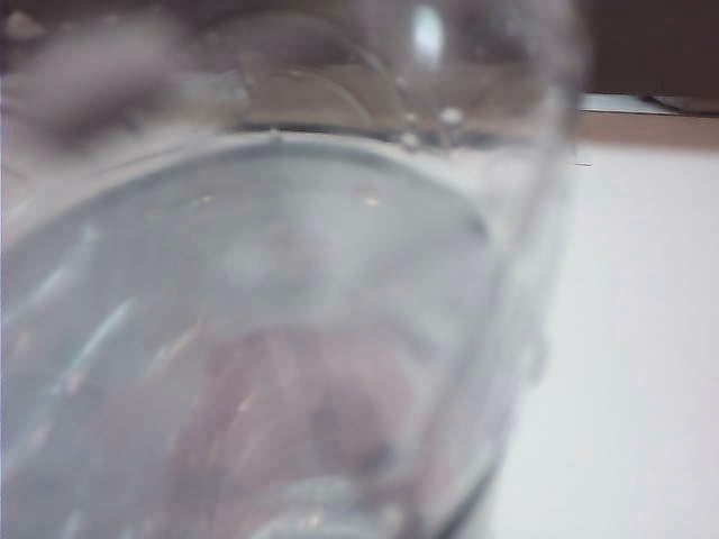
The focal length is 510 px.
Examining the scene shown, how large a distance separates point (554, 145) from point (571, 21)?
13.0 centimetres

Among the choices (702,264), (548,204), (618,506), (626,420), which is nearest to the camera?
(618,506)

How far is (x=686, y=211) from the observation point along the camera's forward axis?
1.172 feet

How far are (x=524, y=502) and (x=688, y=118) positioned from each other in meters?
0.497

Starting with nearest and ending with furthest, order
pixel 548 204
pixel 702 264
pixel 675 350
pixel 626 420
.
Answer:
pixel 626 420
pixel 675 350
pixel 702 264
pixel 548 204

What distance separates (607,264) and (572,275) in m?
0.026

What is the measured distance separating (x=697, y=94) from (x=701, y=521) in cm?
47.1

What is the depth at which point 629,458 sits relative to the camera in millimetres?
193

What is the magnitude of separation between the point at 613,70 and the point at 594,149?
0.350ft

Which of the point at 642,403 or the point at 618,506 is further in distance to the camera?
the point at 642,403

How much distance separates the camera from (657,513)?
17.5 cm

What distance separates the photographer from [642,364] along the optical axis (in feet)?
0.772

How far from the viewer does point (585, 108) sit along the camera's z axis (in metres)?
0.552

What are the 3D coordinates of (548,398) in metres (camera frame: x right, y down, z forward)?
(0.079, 0.056, 0.221)

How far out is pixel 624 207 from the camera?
366 mm

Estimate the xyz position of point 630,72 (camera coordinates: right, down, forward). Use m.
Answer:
(0.260, -0.192, 0.505)

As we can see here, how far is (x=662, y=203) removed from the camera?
369mm

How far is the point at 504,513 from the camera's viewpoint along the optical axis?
17.7 cm

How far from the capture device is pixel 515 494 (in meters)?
0.183

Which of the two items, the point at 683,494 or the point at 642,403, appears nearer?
the point at 683,494

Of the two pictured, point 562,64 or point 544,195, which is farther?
point 562,64

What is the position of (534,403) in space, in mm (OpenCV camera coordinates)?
(72, 58, 218)

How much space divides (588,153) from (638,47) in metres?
0.129
